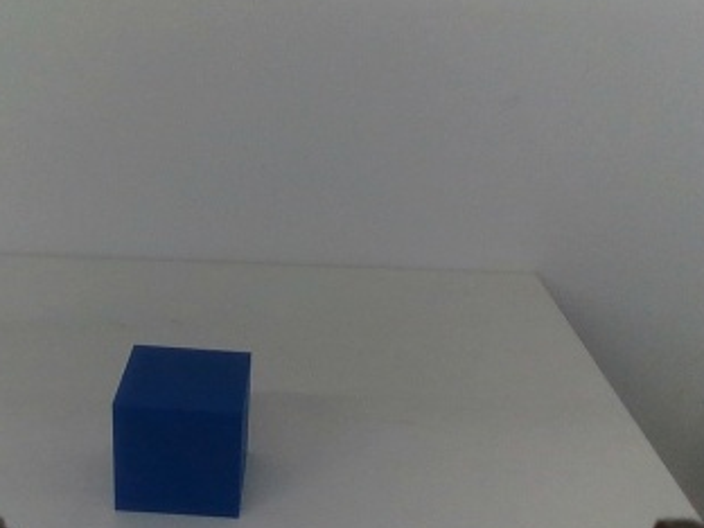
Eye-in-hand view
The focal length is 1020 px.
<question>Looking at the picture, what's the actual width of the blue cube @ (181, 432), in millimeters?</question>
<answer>52 millimeters</answer>
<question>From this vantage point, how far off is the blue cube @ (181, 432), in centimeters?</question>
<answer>39.7 centimeters</answer>
